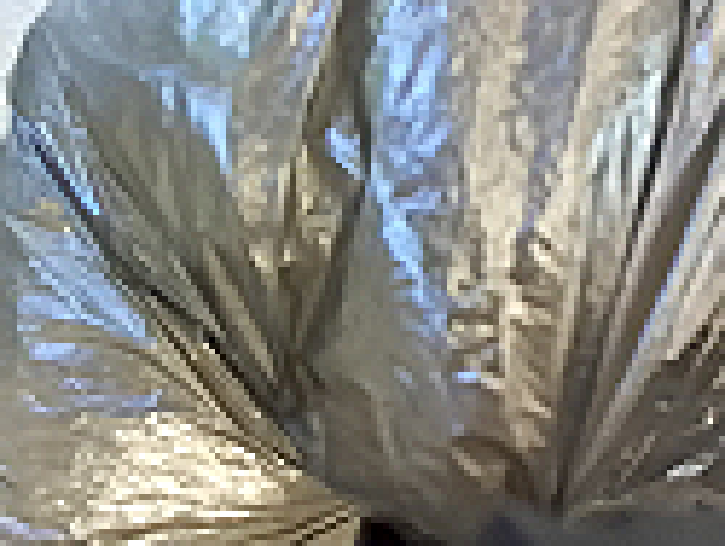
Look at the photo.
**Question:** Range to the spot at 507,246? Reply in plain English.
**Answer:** Somewhere near 122mm.

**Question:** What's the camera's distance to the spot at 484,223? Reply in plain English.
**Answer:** That's 122mm.

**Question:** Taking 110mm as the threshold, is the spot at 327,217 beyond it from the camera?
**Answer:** Yes.

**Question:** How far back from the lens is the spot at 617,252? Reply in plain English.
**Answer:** Estimated at 127mm.

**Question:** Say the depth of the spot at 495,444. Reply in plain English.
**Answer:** 124mm or so.

